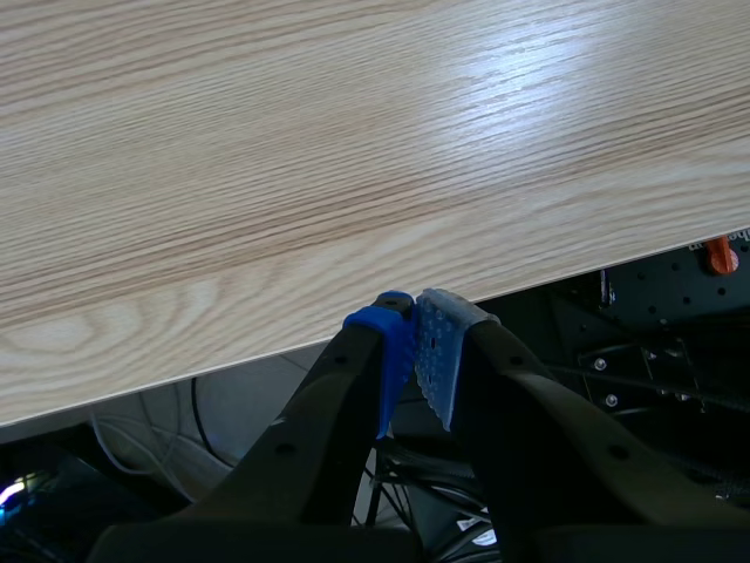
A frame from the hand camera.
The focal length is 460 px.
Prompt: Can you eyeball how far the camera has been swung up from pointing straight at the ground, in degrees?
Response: 8°

